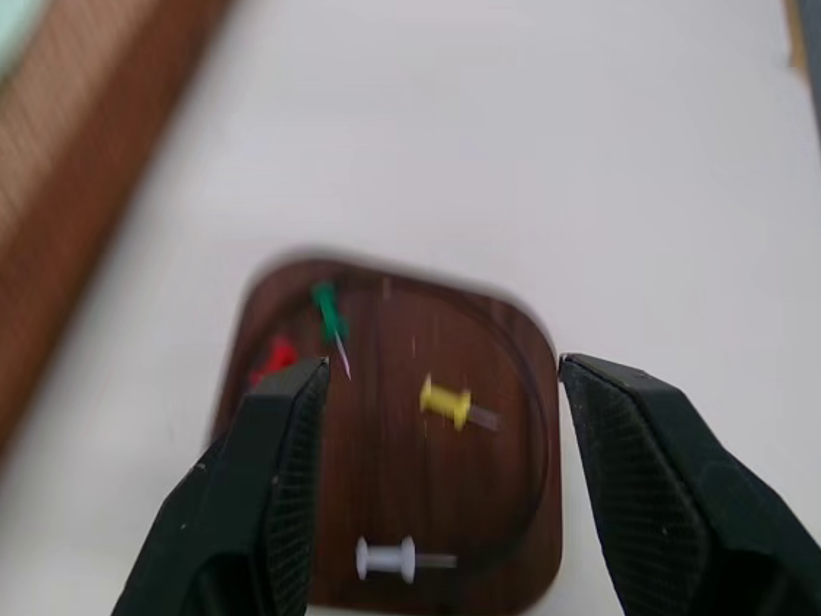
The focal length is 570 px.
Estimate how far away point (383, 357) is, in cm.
16.0
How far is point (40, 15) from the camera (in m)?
0.167
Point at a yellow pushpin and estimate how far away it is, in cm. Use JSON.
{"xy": [435, 399], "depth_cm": 16.0}
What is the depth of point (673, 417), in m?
0.072
